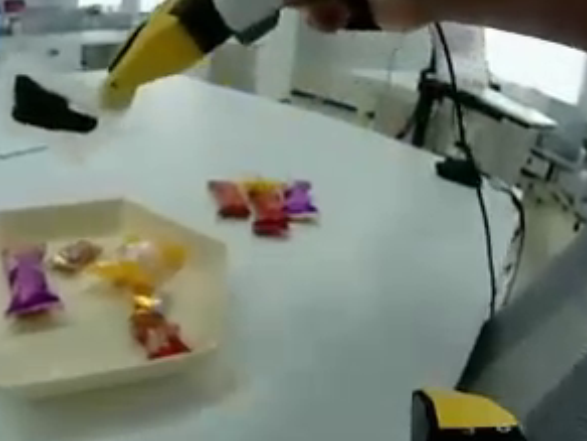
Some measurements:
1. i need the depth for the beige hexagonal tray at (x=13, y=351)
Measure in cm. Round it. Return JSON.
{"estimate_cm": 20}
2. Tell me the distance from the camera to the point at (x=380, y=264). Measure in cm. Round it. Return JSON.
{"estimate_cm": 41}
3. What's the camera-distance offset of the point at (x=336, y=395) beyond the point at (x=123, y=77)? Measure in cm. Round it. Return JSON.
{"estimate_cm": 6}
4. Between the point at (x=208, y=301) and the point at (x=39, y=315), which is nearer the lens? Return JSON.
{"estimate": "point at (x=39, y=315)"}
5. What's the depth to the point at (x=302, y=57)? Measure in cm. Round it. Return JSON.
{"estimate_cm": 490}
6. Can you tell how far the point at (x=455, y=212) is from the camera? Measure in cm. Round it. Return JSON.
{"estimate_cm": 58}
7. How much is the distance from the point at (x=336, y=395) to the beige hexagonal tray at (x=13, y=351)? Measure in cm. Round it. Return JSON.
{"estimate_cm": 20}
